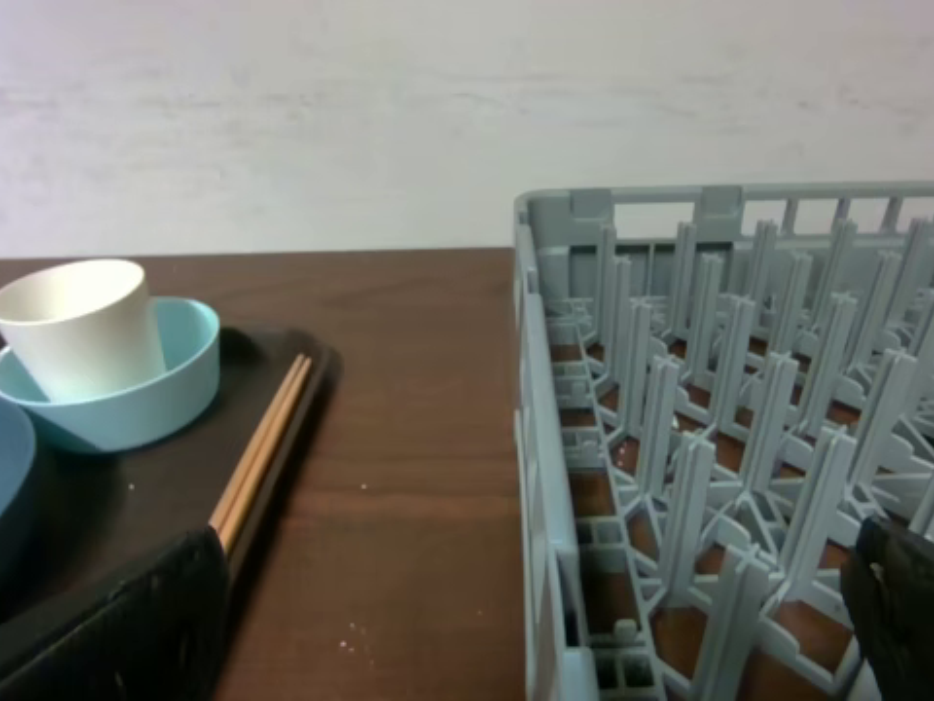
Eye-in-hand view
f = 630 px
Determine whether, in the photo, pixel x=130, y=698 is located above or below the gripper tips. below
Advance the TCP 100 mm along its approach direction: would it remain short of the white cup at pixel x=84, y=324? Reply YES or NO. YES
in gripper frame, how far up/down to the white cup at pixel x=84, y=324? 52 mm down
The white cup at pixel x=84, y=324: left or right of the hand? left
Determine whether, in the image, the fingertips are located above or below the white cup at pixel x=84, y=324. below
